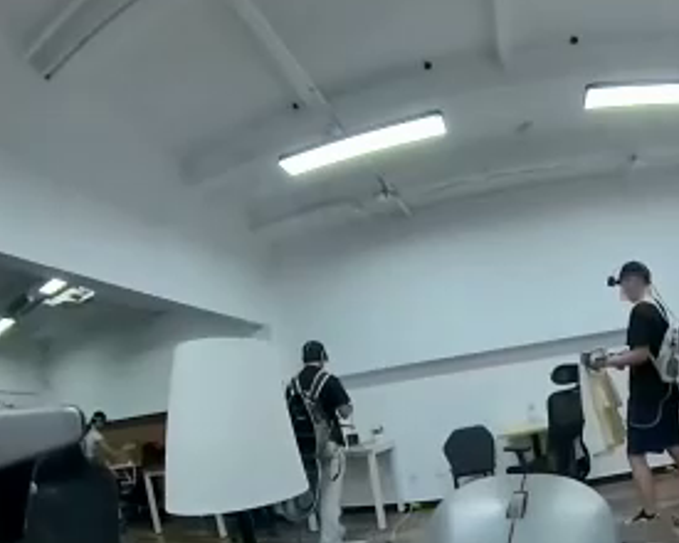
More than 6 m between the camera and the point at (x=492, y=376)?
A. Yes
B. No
B
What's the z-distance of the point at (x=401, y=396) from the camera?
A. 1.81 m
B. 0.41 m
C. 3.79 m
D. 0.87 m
C
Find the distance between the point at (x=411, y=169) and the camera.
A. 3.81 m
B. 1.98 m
A
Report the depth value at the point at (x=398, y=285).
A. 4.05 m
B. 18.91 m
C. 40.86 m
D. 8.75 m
A
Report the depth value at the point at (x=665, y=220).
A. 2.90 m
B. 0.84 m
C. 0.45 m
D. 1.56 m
A
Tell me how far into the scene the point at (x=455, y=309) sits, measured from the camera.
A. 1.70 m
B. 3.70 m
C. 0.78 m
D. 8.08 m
B
